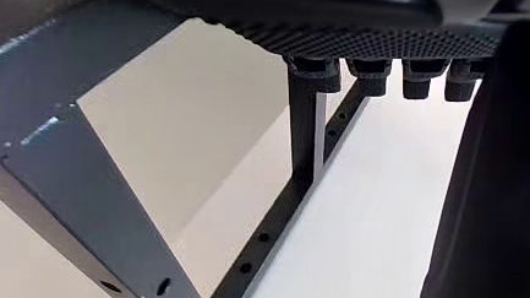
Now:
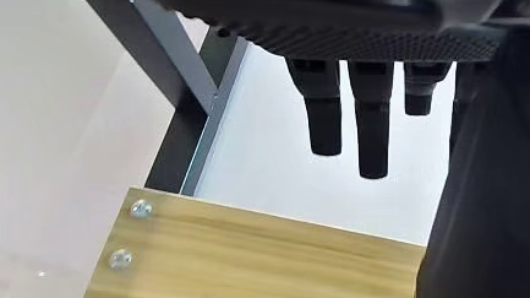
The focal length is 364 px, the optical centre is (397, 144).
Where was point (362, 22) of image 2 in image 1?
on the gripper
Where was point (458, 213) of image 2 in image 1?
on the gripper
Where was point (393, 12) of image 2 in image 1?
on the gripper
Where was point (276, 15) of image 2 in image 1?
on the gripper
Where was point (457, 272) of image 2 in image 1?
on the gripper
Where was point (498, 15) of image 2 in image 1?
on the gripper
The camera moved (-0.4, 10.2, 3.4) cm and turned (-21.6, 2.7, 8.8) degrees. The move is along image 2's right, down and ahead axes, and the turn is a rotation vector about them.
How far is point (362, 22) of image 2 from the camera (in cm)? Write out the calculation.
Same point in image 1: it moves with the camera, so can't triangulate
Estimated depth: about 5.9 cm
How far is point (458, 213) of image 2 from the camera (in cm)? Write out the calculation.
Same point in image 1: it moves with the camera, so can't triangulate
Estimated depth: about 6.1 cm
